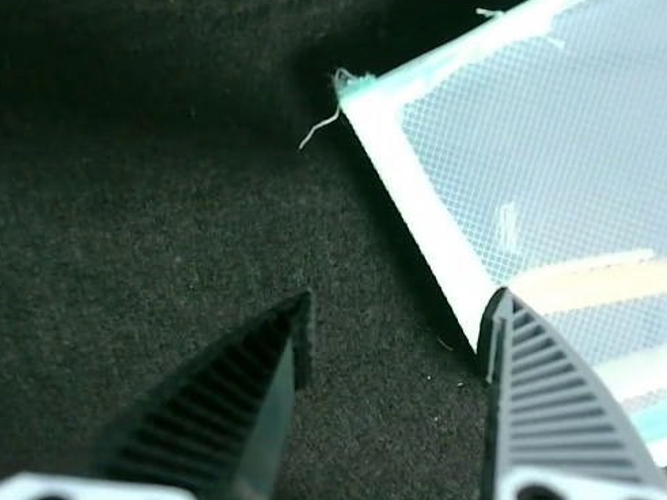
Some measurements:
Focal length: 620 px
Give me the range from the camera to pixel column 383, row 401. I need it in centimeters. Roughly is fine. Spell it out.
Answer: Twenty centimetres.
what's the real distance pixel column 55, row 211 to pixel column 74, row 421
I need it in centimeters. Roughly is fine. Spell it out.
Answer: Seven centimetres.
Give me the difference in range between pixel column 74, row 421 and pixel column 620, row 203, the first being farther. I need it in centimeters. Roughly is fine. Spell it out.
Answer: Four centimetres.
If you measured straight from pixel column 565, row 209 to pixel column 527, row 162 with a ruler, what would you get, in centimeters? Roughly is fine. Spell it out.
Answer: Two centimetres.
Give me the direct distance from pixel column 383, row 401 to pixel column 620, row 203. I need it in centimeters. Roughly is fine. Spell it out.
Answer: Nine centimetres.
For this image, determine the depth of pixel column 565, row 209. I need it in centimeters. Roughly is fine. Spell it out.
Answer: Seventeen centimetres.
